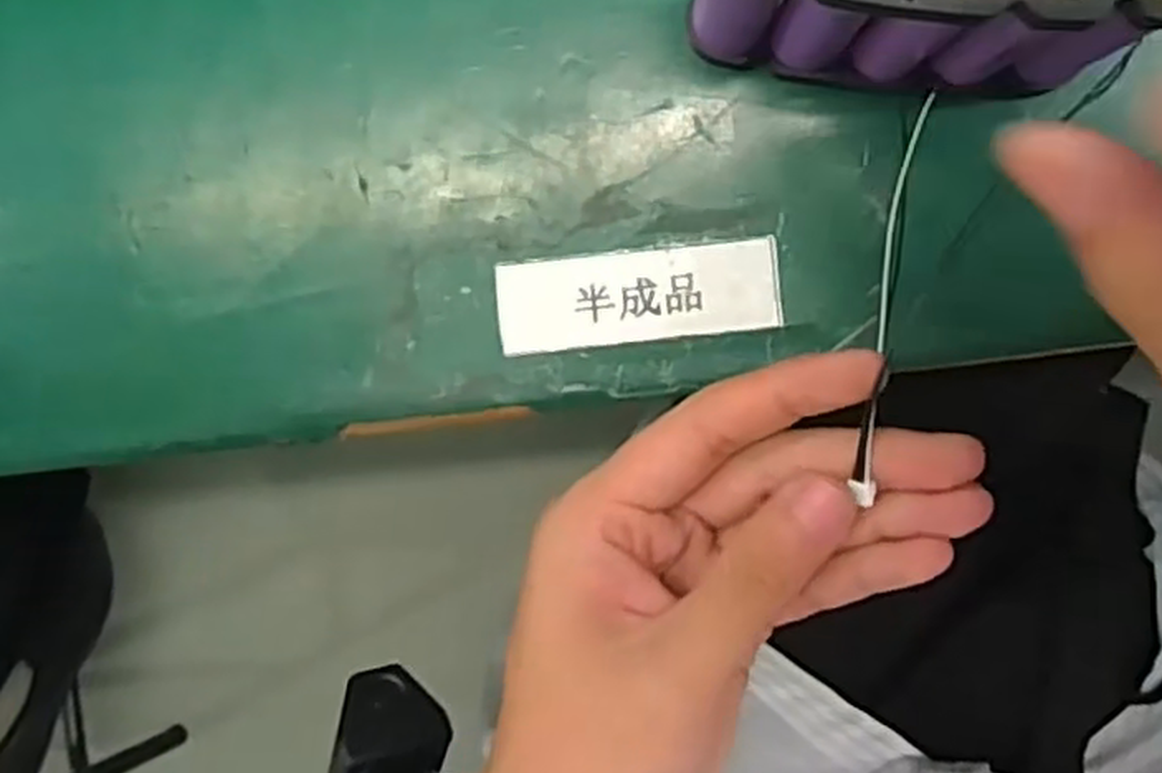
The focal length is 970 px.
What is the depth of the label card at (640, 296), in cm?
27.9
